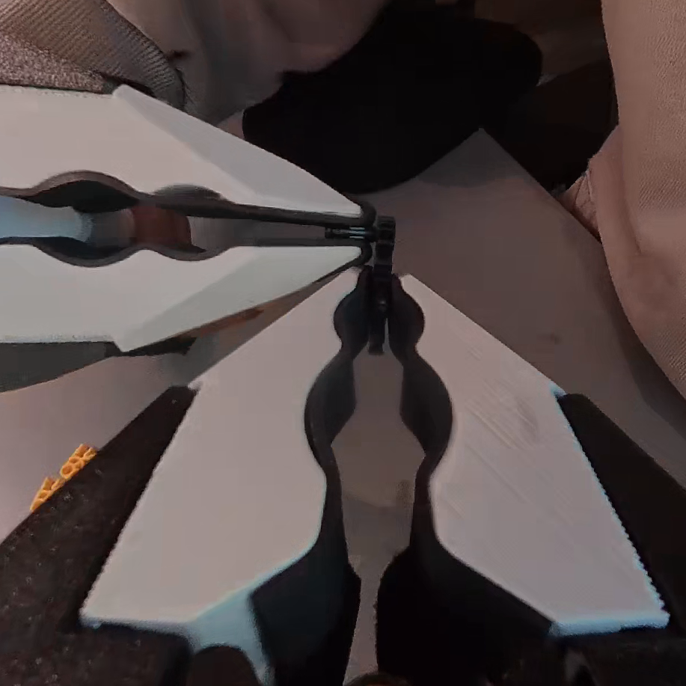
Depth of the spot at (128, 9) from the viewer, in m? 0.238 m
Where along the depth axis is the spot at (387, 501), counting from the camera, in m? 0.212 m
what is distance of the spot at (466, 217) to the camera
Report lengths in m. 0.293 m
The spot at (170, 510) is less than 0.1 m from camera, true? yes
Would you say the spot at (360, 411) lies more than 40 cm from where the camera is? no
